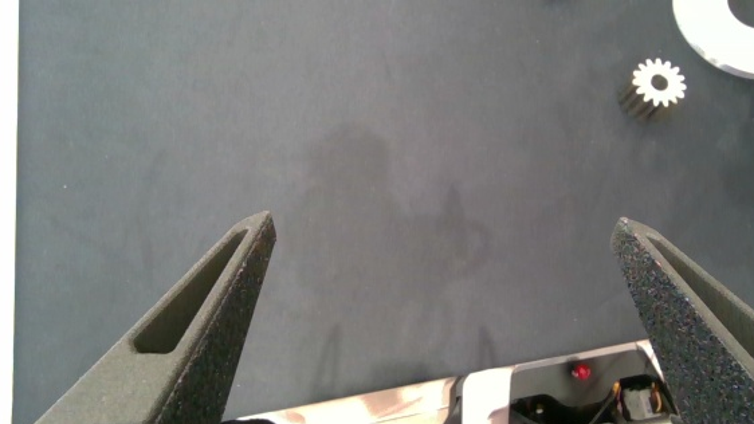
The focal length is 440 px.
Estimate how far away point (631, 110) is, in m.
0.36
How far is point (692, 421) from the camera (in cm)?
9.0
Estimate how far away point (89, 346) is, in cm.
30.0
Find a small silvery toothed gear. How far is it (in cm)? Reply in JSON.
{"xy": [654, 93], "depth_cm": 33.8}
